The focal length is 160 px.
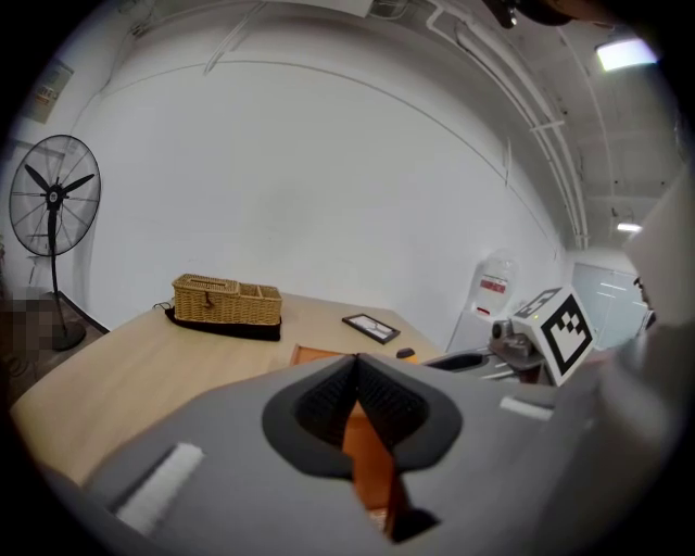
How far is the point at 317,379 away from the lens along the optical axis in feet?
0.226

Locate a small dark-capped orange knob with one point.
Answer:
[405, 353]

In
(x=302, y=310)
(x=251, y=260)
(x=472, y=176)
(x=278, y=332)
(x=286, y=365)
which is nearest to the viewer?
(x=286, y=365)

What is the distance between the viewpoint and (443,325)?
43.74 inches

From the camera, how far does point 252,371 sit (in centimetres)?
27.2

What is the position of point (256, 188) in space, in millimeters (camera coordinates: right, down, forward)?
(-454, -428, 679)

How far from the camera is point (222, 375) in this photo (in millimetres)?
233

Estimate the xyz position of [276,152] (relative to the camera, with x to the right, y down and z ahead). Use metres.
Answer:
(-0.369, -0.620, 0.664)

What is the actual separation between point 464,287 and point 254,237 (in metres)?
1.407

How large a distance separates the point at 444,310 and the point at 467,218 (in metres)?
0.680

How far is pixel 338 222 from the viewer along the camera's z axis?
2.621ft

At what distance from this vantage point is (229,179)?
635mm

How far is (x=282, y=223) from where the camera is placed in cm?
74.0

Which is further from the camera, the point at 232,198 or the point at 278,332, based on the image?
the point at 232,198

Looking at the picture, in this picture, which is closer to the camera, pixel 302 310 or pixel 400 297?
pixel 302 310

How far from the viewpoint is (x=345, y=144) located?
73.0 centimetres

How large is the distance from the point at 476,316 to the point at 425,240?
28.02 inches

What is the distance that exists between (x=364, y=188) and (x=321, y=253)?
409 millimetres
